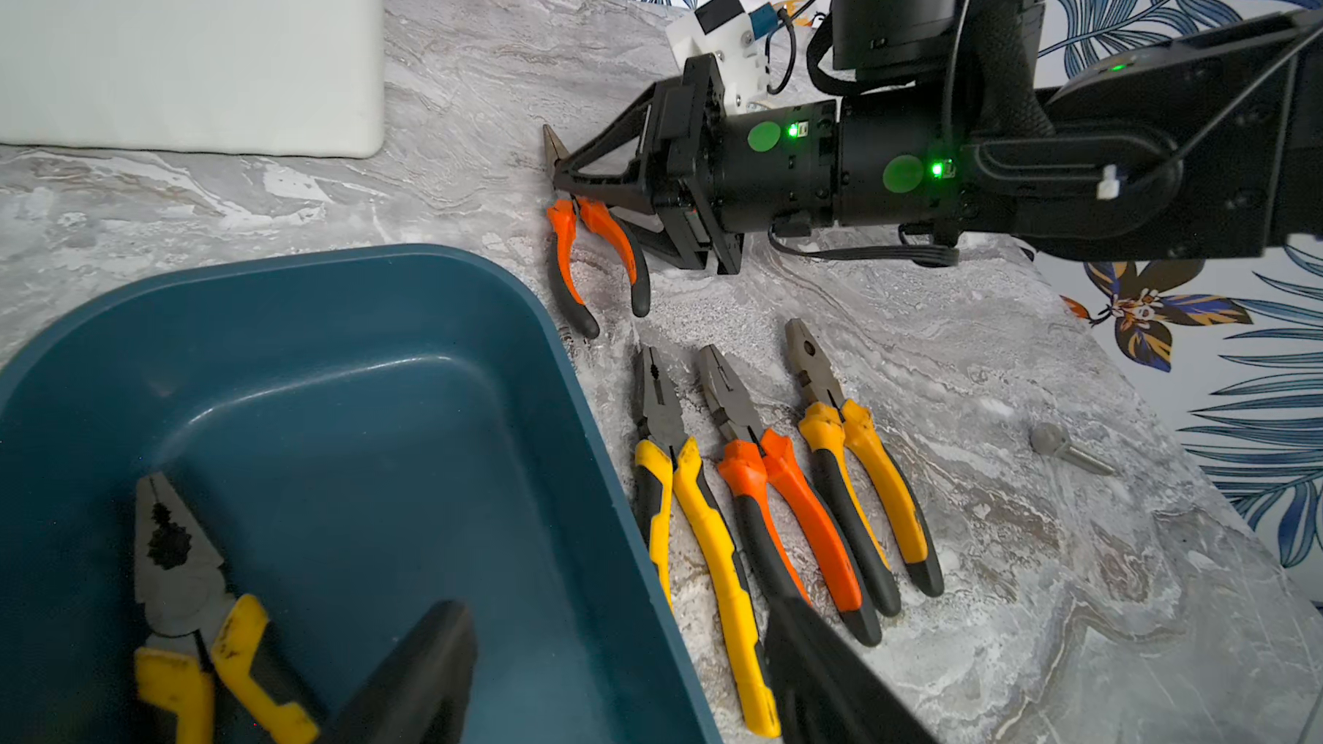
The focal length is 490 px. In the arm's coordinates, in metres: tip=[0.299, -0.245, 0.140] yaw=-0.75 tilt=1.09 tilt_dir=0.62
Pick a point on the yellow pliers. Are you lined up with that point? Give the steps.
Yellow pliers: at (209, 627)
Going straight down, the gripper lands at: (514, 664)
Offset right in the picture ≈ -0.102 m
Offset up in the picture ≈ 0.008 m
Picture right, in the arm's axes = (cos(yaw), sin(yaw)) = (cos(-0.75), sin(-0.75)) = (0.732, -0.682)
Picture up, in the arm's axes = (-sin(yaw), cos(yaw)) = (0.682, 0.732)
Move = offset right · picture right + offset up · picture up = -0.102 · (0.732, -0.682) + 0.008 · (0.682, 0.732) = (-0.069, 0.075) m
New position = tip + move = (0.299, -0.245) + (-0.069, 0.075) = (0.230, -0.170) m
Distance to move = √((-0.069)² + 0.075²) = 0.102 m
Lined up (within 0.02 m)? 0.102 ≥ 0.02, so no
